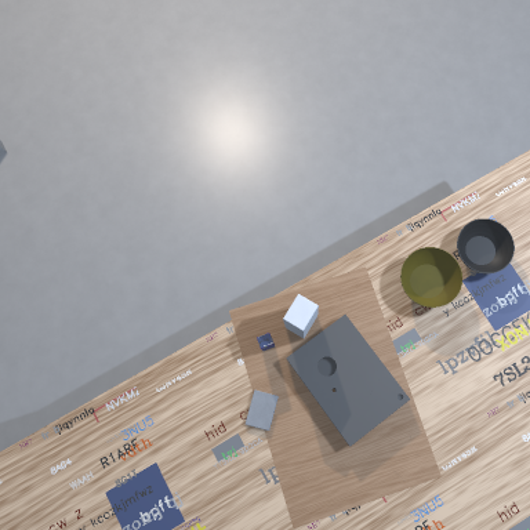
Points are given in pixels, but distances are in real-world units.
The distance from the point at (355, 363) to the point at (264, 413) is 17.3 centimetres.
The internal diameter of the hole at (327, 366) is 3.2 centimetres.
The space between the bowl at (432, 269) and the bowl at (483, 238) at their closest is 1.2 centimetres.
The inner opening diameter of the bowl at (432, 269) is 10.3 centimetres.
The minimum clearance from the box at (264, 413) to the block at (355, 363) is 4.7 centimetres.
